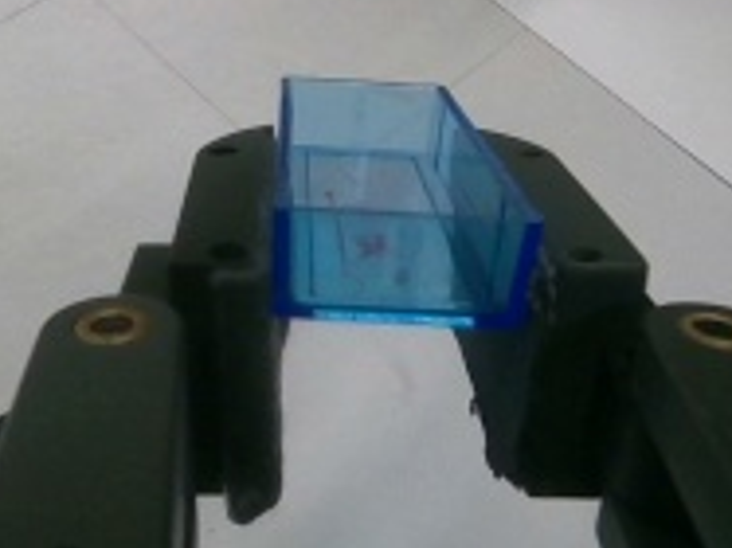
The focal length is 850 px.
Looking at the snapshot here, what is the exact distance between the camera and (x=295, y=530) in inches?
6.68

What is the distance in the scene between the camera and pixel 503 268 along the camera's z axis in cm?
9.0

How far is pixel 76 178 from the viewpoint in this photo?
0.199 m

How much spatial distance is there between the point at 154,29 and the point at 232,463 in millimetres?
168

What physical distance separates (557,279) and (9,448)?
5.3 centimetres

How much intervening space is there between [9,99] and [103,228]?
0.045 metres

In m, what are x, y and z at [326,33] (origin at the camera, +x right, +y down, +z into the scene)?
(-0.011, -0.067, 0.237)

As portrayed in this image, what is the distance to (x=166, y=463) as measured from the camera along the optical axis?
0.062 m

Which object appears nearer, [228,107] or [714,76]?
[228,107]

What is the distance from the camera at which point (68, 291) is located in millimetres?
185

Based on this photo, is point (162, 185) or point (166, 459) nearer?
point (166, 459)

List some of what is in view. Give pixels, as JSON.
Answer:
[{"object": "clear blue plastic cap", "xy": [397, 213]}]

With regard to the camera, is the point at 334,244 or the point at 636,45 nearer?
the point at 334,244

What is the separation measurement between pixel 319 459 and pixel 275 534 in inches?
0.71

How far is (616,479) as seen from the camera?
0.087m

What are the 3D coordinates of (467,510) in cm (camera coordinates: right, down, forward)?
(2.1, 5.0, 17.9)

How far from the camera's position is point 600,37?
25.6cm

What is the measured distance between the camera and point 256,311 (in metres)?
0.082
